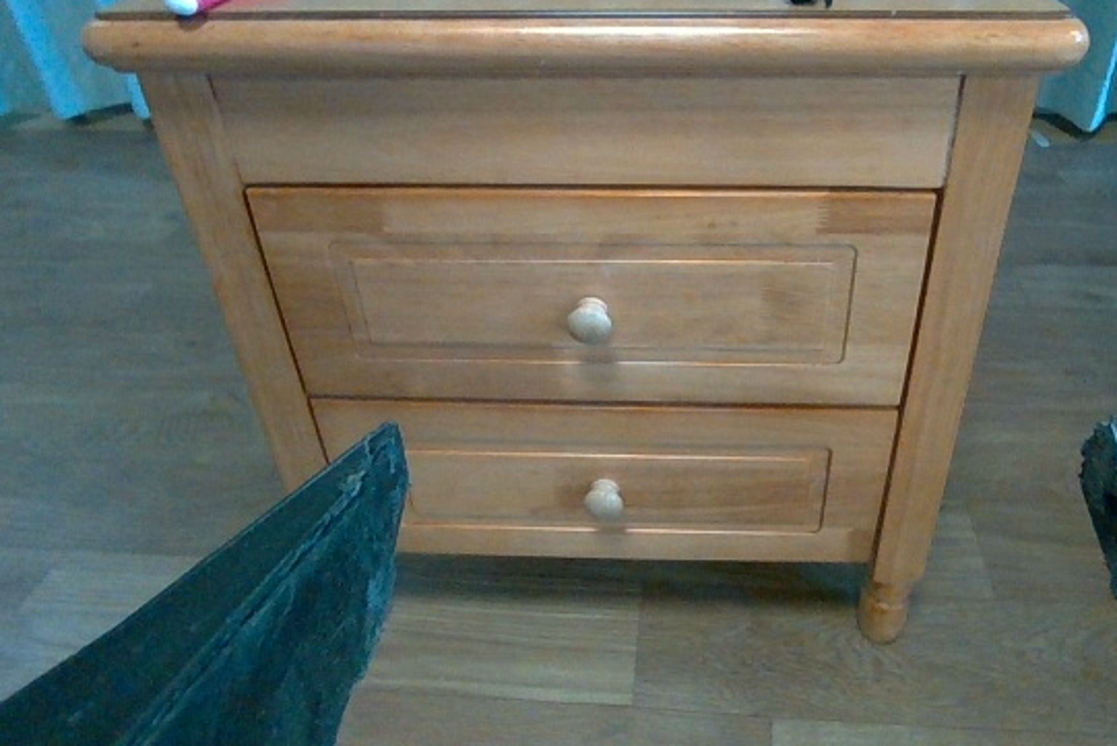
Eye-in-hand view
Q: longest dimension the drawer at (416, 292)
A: My estimate is 0.368 metres.
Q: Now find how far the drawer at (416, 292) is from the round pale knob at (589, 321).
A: Estimated: 0.102 metres.
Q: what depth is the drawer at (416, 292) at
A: Roughly 0.471 metres.
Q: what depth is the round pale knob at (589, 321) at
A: Its depth is about 0.459 metres.
